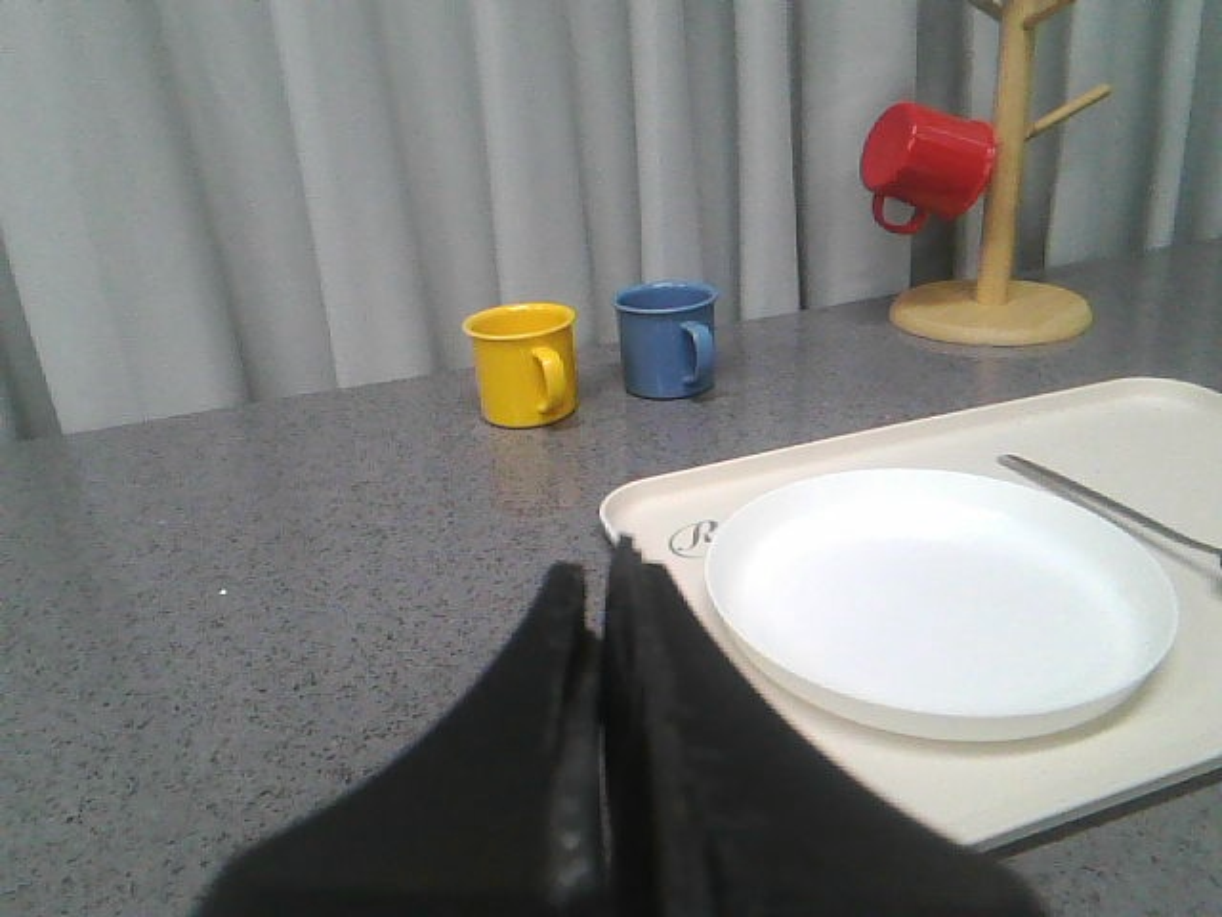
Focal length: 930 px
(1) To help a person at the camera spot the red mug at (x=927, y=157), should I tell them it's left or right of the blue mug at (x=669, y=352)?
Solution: right
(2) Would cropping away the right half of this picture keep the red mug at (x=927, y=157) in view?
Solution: no
